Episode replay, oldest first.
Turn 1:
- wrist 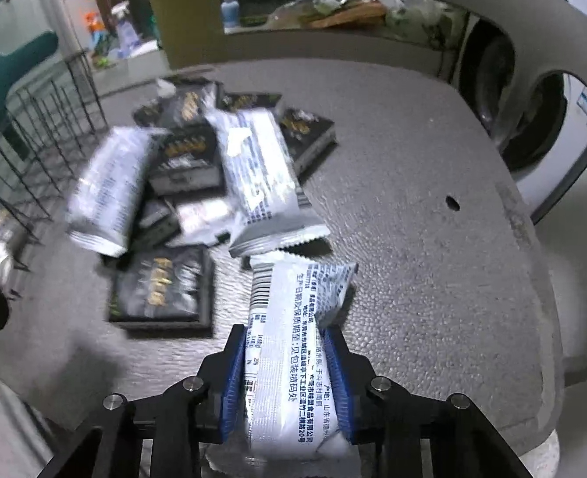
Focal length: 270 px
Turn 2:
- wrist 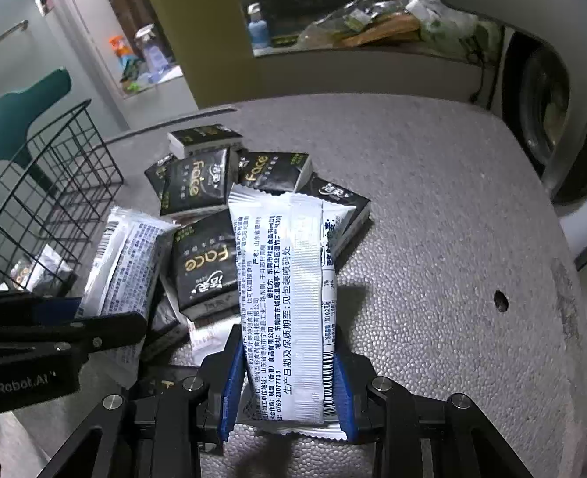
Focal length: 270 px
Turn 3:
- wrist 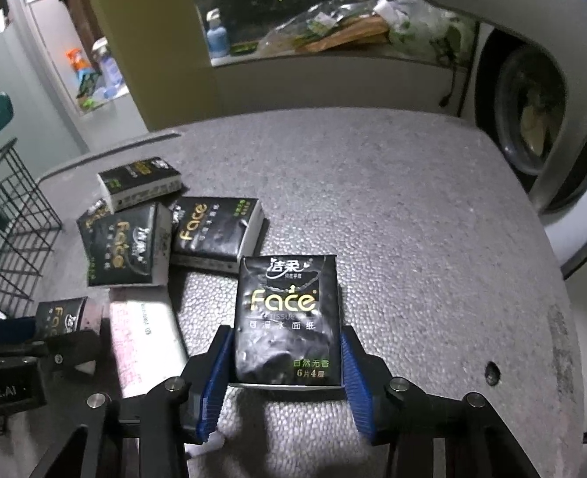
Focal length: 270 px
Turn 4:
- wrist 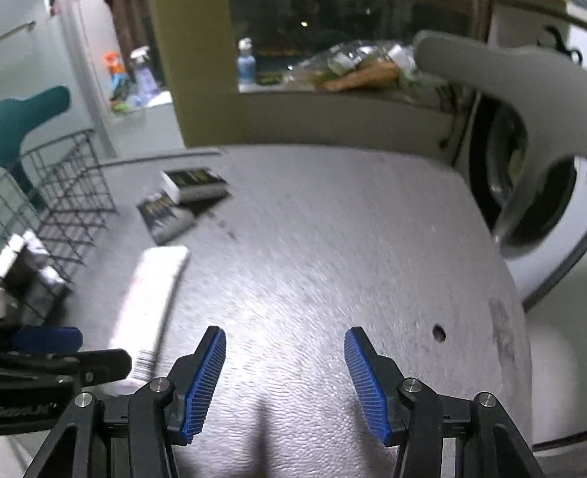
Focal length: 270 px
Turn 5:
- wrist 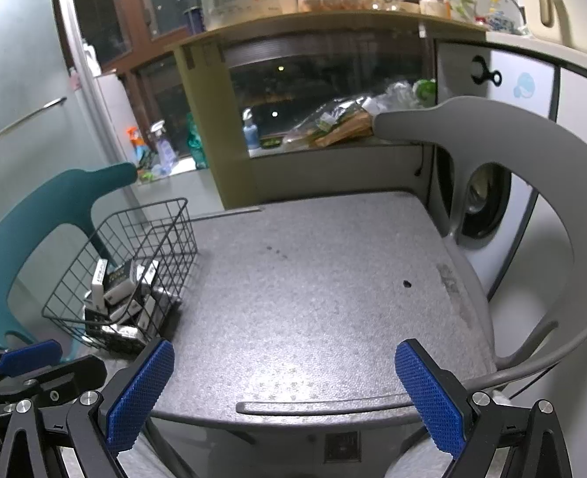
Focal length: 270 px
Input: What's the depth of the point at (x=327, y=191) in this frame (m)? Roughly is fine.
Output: 1.14
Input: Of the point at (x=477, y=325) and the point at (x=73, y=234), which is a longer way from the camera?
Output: point at (x=73, y=234)
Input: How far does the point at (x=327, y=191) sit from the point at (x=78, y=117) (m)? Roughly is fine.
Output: 1.16
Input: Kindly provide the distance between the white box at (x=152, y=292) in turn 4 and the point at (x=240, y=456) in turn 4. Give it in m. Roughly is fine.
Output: 0.16
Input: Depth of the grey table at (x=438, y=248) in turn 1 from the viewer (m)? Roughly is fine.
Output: 0.17
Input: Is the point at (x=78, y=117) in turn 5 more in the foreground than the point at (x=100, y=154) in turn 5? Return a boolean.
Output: True
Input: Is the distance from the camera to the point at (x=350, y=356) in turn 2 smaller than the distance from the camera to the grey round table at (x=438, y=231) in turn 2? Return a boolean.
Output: True
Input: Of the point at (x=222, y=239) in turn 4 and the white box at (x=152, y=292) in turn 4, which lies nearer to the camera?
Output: white box at (x=152, y=292) in turn 4
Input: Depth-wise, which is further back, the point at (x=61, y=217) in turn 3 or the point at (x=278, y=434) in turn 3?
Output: point at (x=61, y=217) in turn 3
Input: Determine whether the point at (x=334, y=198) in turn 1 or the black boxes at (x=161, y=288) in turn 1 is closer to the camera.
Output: black boxes at (x=161, y=288) in turn 1
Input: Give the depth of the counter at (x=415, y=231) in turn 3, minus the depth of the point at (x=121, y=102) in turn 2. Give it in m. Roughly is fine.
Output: -0.67
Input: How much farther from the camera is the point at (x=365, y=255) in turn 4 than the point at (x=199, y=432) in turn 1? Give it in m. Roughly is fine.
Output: 0.18
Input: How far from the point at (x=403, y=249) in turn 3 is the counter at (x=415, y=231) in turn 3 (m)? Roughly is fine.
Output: 0.02
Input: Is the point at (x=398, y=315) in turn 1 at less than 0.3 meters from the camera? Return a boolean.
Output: True
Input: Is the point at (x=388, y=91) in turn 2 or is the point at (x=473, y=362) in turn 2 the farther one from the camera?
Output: point at (x=388, y=91) in turn 2
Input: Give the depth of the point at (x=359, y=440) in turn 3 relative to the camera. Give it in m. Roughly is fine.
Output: 0.10
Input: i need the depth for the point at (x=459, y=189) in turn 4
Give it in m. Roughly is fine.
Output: 0.31
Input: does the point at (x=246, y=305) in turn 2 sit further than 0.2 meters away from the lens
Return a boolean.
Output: False
